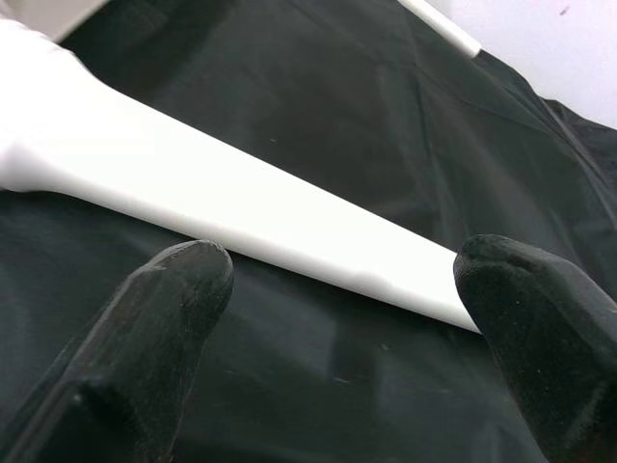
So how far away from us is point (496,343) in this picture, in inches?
roughly 3.3 in

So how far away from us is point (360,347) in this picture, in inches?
roughly 5.5 in

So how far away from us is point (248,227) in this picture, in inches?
roughly 5.1 in

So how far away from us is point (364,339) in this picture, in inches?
roughly 5.6 in

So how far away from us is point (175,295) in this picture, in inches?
roughly 2.8 in

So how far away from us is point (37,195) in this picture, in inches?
roughly 4.5 in

